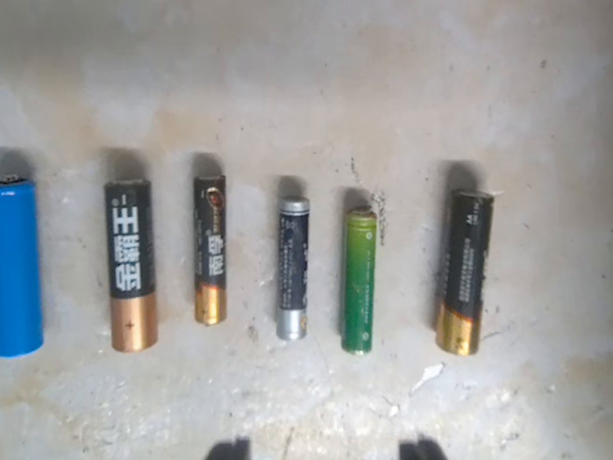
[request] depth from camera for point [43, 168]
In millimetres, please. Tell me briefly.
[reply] Looking through the camera, point [43, 168] is about 188 mm away.
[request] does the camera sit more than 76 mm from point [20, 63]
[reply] Yes
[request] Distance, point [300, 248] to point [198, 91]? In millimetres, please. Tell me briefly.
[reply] The straight-line distance between point [300, 248] and point [198, 91] is 56 mm.
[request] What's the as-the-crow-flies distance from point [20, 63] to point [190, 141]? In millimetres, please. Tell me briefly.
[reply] The Euclidean distance from point [20, 63] to point [190, 141] measures 55 mm.
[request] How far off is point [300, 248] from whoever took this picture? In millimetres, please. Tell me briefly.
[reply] The distance from the camera to point [300, 248] is 187 mm.
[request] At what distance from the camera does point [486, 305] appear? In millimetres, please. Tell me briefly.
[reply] The depth of point [486, 305] is 204 mm.
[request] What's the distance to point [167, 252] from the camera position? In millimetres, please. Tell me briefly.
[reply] The image puts point [167, 252] at a depth of 195 mm.
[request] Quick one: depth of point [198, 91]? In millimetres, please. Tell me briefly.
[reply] Point [198, 91] has a depth from the camera of 184 mm.
